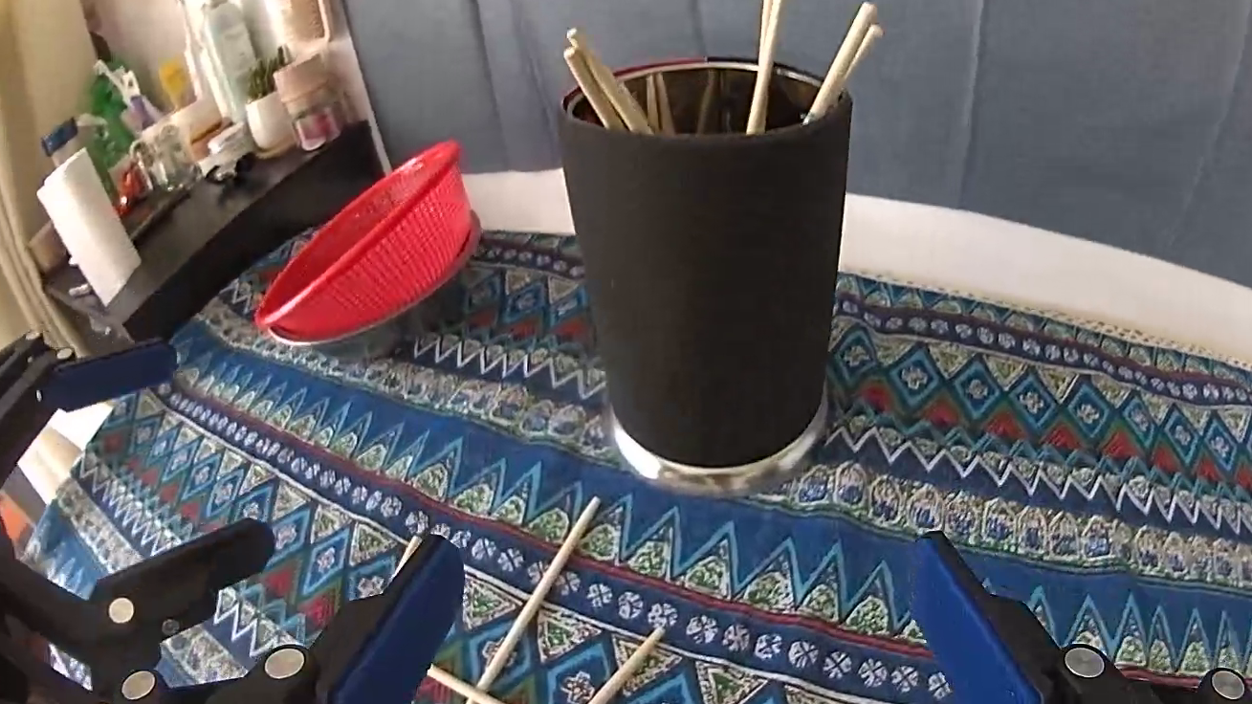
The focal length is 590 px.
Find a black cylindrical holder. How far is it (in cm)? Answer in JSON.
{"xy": [707, 237], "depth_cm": 18.1}
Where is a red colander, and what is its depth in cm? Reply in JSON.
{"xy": [399, 237], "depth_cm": 29.4}
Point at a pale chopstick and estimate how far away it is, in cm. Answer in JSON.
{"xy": [601, 699], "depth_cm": 19.7}
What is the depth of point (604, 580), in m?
0.24
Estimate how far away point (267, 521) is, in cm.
26.6
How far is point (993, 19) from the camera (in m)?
0.30
